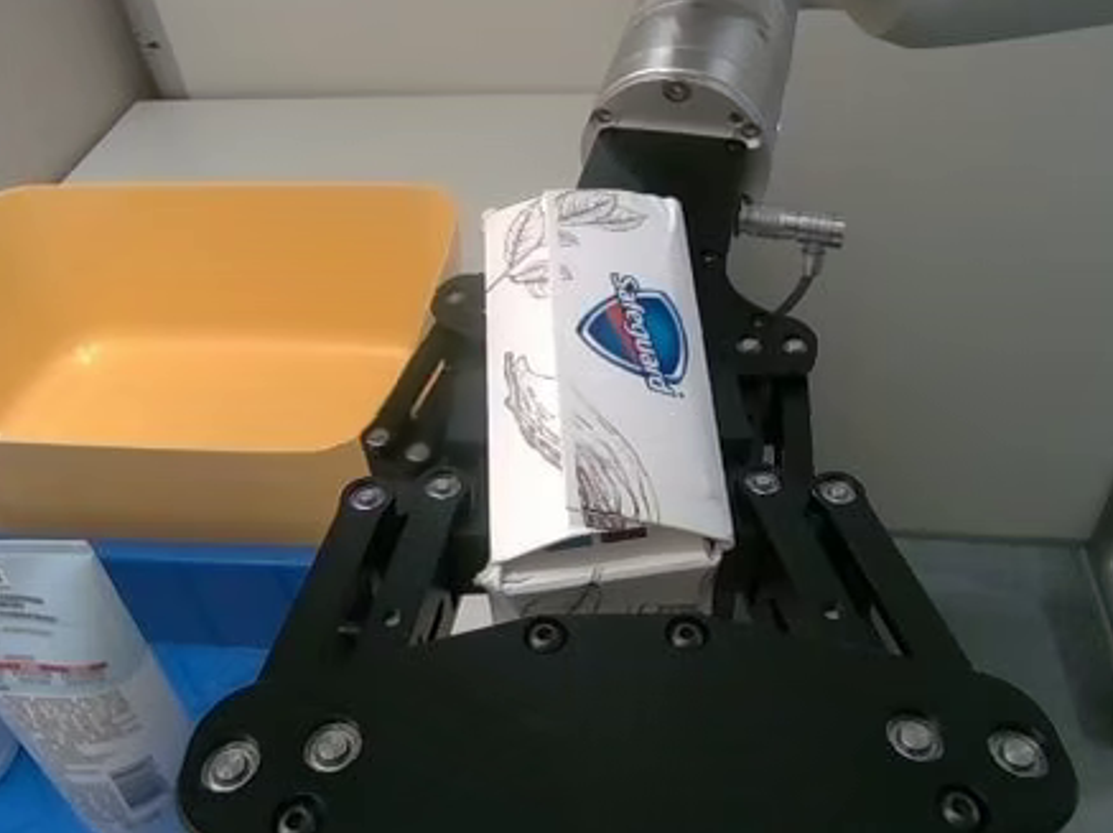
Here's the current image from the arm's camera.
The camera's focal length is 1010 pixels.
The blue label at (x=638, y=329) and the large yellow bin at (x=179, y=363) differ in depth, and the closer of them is the blue label.
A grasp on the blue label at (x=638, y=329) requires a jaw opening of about 1.6 cm.
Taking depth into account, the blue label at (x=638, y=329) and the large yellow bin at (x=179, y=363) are 46.5 cm apart.
